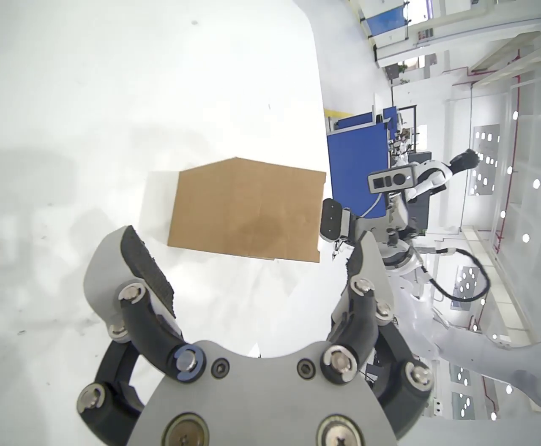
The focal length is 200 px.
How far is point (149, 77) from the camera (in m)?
0.179
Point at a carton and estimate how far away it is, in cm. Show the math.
Location: (247, 209)
Endpoints: (242, 255), (254, 161)
Apparent size = sqrt((254 - 242)^2 + (255 - 161)^2) = 95 px
True size ≈ 7.7 cm
Distance = focal length * true size / apparent size = 200 * 7.7 / 95 = 16.2 cm
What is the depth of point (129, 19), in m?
0.160
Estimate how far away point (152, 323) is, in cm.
6.5
